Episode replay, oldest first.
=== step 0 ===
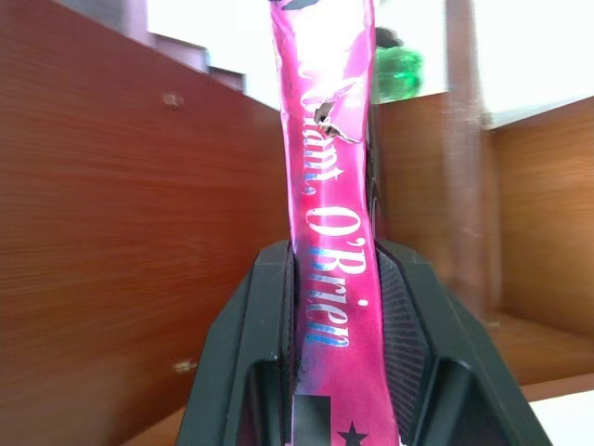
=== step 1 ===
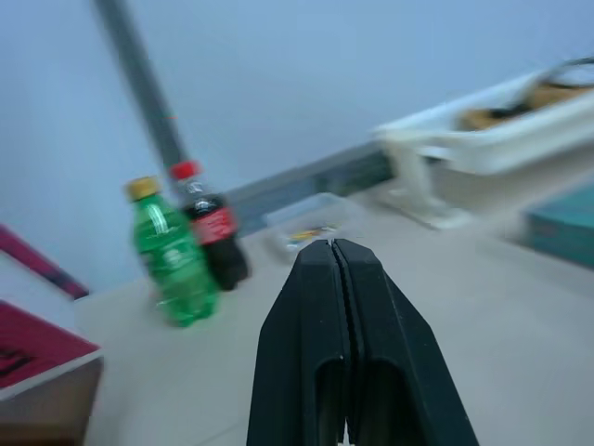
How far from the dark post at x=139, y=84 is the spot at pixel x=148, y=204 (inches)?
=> 16.9 in
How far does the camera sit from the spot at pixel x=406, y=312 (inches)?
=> 2.7 in
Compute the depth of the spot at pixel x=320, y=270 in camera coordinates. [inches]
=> 3.0 in
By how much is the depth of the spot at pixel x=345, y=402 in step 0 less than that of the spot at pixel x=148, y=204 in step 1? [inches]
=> 10.6 in
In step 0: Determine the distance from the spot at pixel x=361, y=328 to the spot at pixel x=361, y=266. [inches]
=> 0.6 in
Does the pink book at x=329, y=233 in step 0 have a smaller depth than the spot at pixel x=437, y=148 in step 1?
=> Yes
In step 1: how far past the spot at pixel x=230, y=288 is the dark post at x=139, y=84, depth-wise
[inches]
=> 9.8 in
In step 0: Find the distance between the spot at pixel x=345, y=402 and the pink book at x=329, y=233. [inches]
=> 1.5 in
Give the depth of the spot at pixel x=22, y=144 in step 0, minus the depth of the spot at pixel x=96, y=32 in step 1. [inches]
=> -19.9 in
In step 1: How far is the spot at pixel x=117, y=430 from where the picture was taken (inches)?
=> 10.4 in
